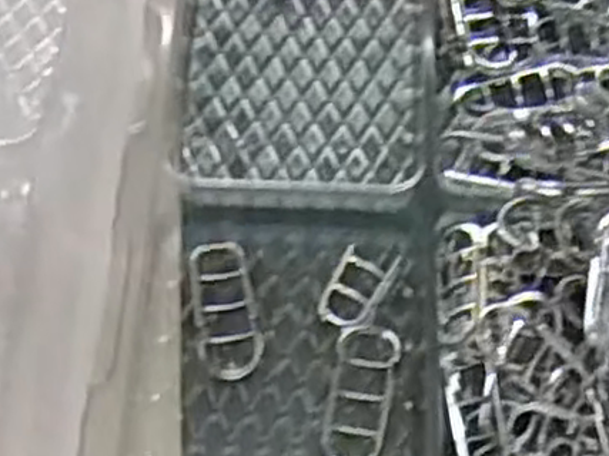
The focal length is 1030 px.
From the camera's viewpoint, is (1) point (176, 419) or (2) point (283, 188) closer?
(1) point (176, 419)

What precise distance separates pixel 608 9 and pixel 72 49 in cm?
22.6

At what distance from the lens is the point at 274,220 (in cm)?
40.5

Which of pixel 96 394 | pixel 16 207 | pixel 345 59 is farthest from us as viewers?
pixel 345 59

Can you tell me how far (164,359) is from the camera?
0.381 metres

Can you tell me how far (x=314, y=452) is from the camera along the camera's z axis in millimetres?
368

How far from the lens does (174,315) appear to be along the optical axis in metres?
0.390

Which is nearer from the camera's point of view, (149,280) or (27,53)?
(149,280)

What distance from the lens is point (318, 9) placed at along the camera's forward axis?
0.456m

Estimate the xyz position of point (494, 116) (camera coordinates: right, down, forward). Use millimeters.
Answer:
(78, -46, 418)

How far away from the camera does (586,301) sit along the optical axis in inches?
14.53

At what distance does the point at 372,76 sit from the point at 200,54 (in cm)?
7.5

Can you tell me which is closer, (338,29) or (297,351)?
(297,351)

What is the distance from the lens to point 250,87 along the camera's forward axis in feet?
1.437

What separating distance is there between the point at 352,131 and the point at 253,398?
0.394ft

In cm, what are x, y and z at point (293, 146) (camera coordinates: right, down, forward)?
(-0.5, -3.4, 42.5)

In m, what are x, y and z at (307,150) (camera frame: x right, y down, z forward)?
(0.001, -0.032, 0.424)

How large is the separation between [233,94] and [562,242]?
0.495 feet

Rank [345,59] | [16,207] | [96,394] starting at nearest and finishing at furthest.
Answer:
[96,394], [16,207], [345,59]

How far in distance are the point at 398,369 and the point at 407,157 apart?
0.092 metres

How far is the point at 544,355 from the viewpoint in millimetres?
360

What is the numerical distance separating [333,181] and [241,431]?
0.349ft

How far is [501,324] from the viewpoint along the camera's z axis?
36.3 cm
